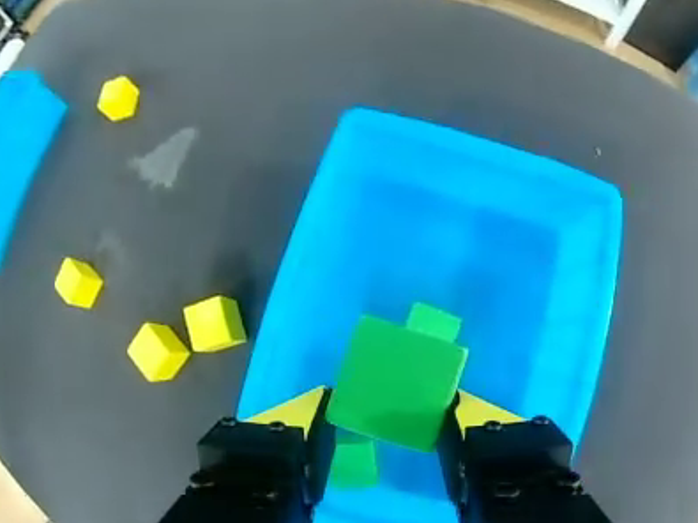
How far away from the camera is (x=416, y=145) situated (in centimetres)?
20.0

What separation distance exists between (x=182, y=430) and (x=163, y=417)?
0.067 feet

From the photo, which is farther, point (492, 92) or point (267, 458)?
point (492, 92)

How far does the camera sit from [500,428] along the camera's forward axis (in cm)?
8.1

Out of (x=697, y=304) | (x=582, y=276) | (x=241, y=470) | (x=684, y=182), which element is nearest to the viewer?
(x=241, y=470)

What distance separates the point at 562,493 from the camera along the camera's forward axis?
57 mm

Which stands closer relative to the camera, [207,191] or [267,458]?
[267,458]

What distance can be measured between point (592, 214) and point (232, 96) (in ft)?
0.999

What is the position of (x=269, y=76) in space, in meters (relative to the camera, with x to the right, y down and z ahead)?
(-0.076, -0.165, 0.303)

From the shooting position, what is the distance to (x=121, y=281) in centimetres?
28.4

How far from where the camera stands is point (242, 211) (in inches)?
10.94

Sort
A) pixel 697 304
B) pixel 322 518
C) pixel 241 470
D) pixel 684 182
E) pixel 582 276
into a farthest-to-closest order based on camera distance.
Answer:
pixel 684 182, pixel 697 304, pixel 582 276, pixel 322 518, pixel 241 470

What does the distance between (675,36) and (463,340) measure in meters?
1.590

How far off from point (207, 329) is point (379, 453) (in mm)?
136

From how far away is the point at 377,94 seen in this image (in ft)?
0.928

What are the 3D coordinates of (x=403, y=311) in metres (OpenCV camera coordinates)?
(0.035, 0.032, 0.238)

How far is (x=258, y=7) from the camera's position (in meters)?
0.330

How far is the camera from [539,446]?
70 millimetres

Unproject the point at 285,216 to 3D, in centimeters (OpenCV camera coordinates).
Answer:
(-4.7, -3.3, 27.1)

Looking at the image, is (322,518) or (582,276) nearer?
(322,518)

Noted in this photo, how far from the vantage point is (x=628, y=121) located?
248mm

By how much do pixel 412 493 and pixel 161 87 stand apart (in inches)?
16.67

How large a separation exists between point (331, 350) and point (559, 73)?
0.996 ft
